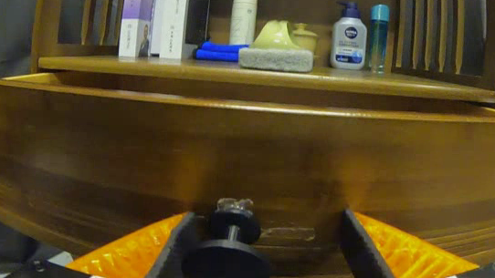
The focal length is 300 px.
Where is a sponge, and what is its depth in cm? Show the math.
Location: (255, 57)
Opposite edges: (238, 59), (313, 60)
Apparent size = √((313 - 238)² + (60 - 59)²) = 75 px
Physical size ≈ 7.4 cm
Distance = focal length · physical size / apparent size = 300 · 7.4 / 75 = 29.6 cm
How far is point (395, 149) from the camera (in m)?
0.134
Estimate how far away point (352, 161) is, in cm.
13.5
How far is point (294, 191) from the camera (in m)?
0.138
